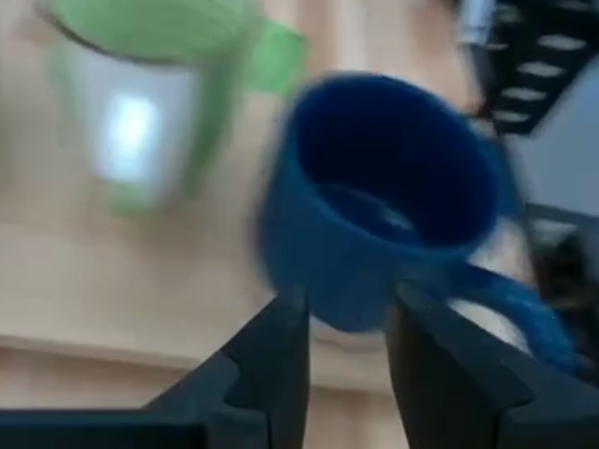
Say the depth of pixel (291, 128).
The camera is 8.8in from pixel (291, 128).

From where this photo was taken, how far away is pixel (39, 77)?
Around 12.6in.

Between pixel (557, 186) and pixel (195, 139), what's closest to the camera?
Pixel (195, 139).

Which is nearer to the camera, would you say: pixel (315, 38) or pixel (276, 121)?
Pixel (276, 121) sits closer.

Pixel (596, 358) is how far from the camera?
About 13.3in.

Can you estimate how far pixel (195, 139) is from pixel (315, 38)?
Just about 12.2in.

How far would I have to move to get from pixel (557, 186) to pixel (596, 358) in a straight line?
My estimate is 67.3in.

